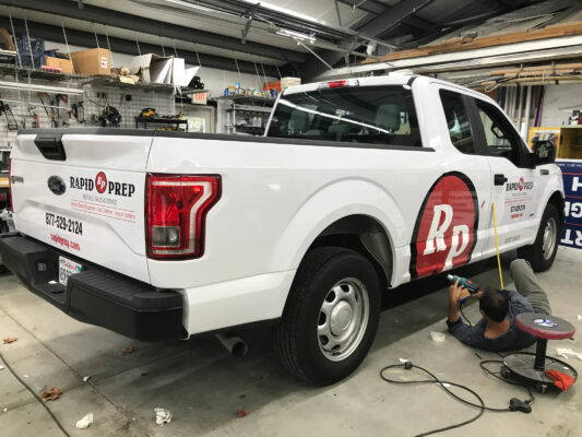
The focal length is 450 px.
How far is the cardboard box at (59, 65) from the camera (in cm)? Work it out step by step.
Edge pixels: (44, 65), (73, 70)
Actual size ≈ 36.3 cm
Size in pixels = √((73 − 44)² + (70 − 65)²) = 29 px
Depth = focal length × actual size ÷ size in pixels = 450 × 36.3 ÷ 29 = 563.3 cm
